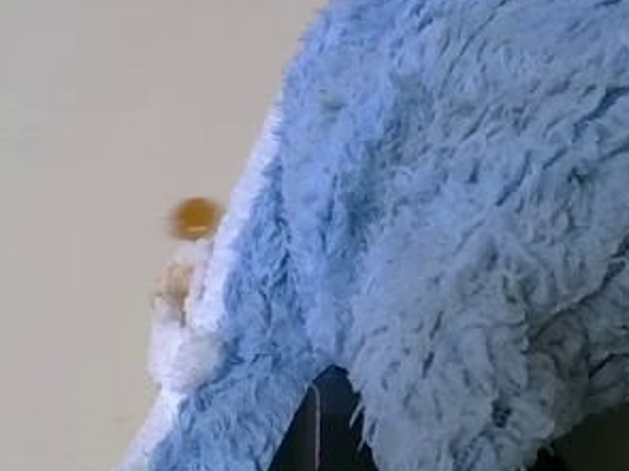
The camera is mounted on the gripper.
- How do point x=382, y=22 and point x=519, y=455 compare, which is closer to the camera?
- Point x=519, y=455
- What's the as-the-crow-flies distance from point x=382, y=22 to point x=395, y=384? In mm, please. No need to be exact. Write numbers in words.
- Fifty-five millimetres
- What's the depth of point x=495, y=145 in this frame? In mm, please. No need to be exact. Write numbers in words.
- One hundred four millimetres
